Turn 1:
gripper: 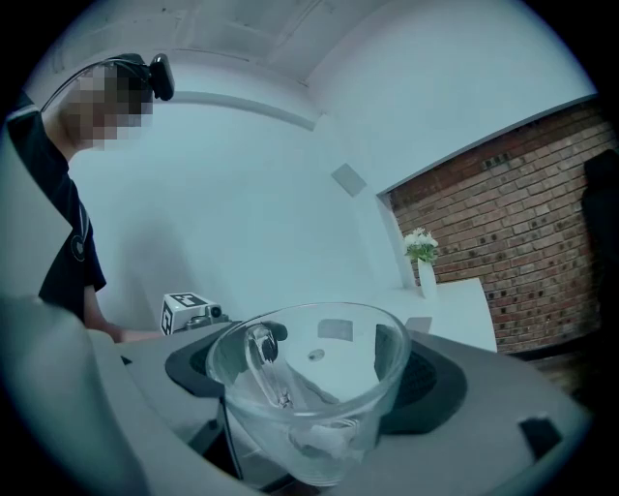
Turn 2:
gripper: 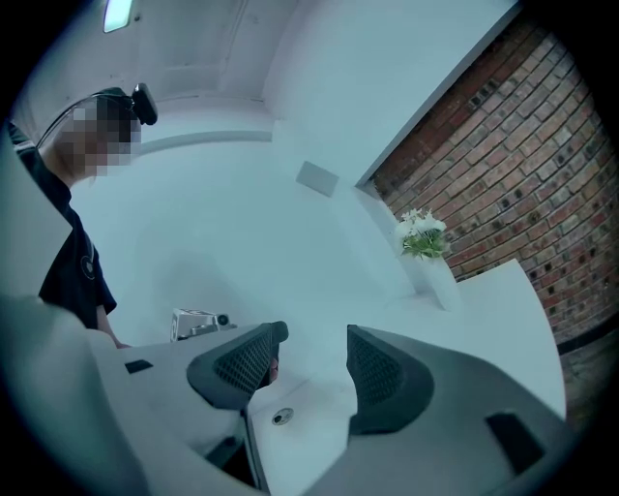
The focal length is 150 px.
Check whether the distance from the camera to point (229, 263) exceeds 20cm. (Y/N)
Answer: Y.
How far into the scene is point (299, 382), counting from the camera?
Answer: Around 40.7cm.
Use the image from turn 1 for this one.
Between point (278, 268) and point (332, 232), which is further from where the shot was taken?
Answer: Point (332, 232).
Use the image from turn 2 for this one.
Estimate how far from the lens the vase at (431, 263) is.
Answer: Around 33.6cm.
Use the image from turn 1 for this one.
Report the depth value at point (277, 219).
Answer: Around 63.2cm.
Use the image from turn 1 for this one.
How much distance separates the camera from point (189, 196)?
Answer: Around 43.8cm.
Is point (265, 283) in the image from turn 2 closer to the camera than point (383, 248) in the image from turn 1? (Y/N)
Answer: Y.
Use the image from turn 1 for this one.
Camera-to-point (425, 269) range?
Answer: Around 53.4cm.
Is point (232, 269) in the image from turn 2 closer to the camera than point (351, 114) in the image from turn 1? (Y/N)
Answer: Y.
